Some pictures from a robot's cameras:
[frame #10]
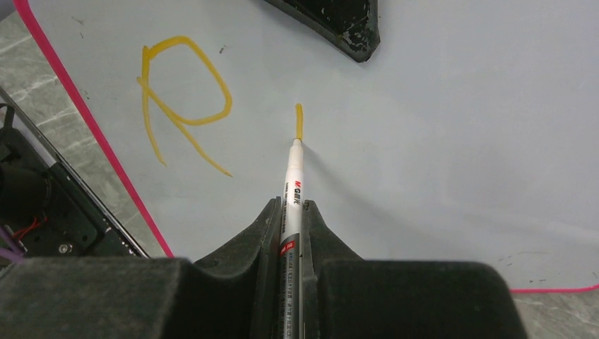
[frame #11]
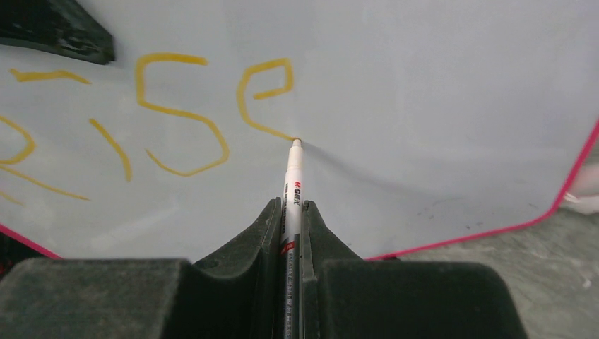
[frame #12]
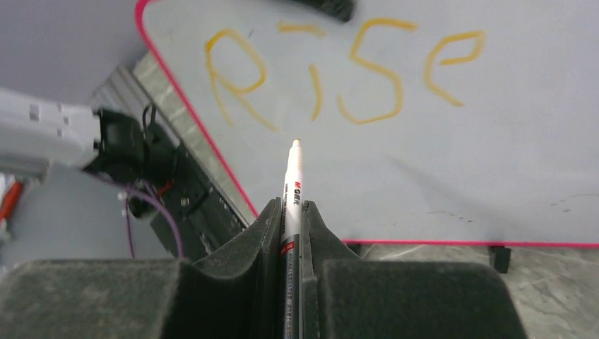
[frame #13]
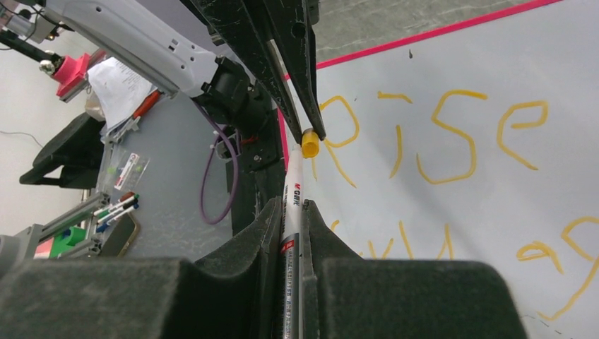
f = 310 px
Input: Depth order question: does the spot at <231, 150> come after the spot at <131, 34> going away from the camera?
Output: Yes
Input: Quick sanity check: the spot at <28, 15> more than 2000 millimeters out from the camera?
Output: No
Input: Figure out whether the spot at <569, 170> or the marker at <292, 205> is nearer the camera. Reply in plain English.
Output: The marker at <292, 205> is closest.
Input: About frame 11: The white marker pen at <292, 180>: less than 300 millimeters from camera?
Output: Yes
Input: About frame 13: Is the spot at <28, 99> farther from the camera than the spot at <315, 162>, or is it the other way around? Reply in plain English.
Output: Probably the spot at <28, 99>.
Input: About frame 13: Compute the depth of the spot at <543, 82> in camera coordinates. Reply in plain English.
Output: Close to 227 millimeters.
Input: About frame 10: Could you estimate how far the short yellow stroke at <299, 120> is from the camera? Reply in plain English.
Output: It's about 174 millimeters away.
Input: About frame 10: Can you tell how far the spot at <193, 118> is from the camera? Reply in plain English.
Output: Somewhere near 172 millimeters.
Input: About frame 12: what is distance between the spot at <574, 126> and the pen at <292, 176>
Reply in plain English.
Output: It's about 202 millimeters.
